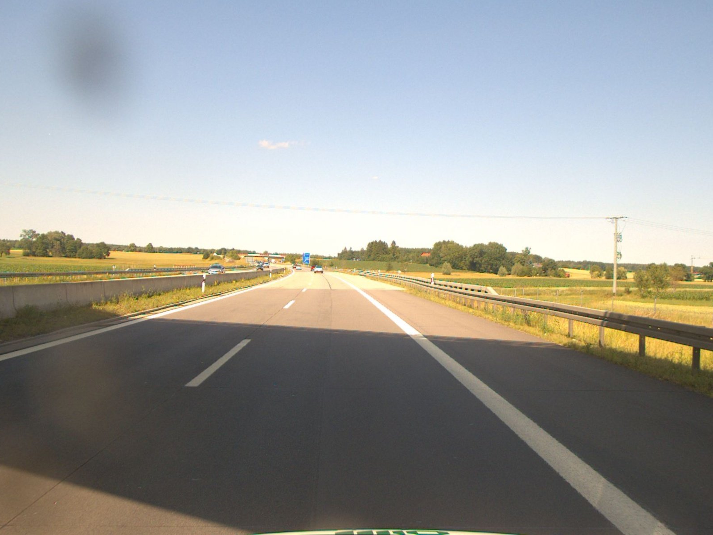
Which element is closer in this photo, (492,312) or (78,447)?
(78,447)

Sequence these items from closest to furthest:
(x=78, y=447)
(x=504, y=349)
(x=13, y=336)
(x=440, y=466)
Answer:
(x=440, y=466), (x=78, y=447), (x=504, y=349), (x=13, y=336)

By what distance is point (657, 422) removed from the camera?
24.0 ft

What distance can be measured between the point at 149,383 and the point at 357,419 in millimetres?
3479

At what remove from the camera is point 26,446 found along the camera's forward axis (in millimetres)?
6119

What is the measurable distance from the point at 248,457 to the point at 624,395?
5.16 m

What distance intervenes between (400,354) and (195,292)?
25.6 metres

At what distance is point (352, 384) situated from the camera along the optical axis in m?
9.52

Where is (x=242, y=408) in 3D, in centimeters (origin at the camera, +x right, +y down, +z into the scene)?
(-124, 146, 784)

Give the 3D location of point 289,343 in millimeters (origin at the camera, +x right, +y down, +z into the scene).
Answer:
(-1344, 1465, 14472)

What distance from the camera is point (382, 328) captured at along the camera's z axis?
18.5 meters

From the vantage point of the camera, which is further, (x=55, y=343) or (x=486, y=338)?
(x=486, y=338)

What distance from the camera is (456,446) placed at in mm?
6157

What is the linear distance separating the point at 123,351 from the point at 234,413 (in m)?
6.17

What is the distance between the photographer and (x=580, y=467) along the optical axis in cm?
563

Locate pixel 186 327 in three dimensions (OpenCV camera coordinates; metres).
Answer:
(-4.32, 1.46, 18.21)

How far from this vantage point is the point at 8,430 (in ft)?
22.0

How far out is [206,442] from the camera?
20.8ft

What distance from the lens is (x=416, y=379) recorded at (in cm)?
1005

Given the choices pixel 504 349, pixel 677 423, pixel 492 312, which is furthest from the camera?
pixel 492 312

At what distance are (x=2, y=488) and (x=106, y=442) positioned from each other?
4.13ft

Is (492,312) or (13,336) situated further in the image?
(492,312)

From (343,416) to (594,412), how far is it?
8.97 ft
